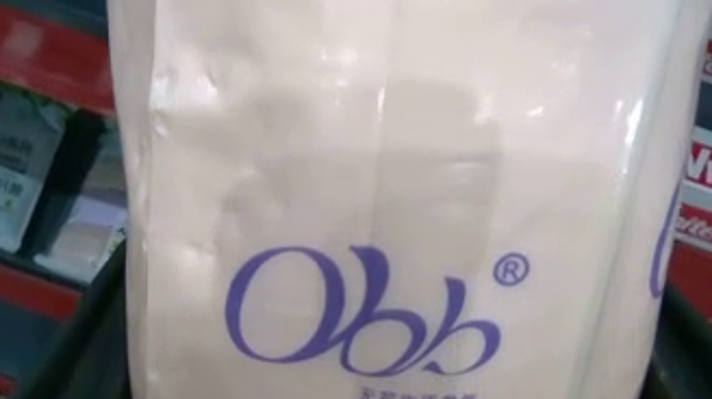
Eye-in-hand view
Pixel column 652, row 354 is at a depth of 9 centimetres.
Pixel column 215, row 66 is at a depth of 7 centimetres.
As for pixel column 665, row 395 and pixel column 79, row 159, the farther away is pixel column 79, row 159.
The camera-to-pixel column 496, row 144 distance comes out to 8 centimetres.
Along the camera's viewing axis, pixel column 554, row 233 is 8 centimetres out.
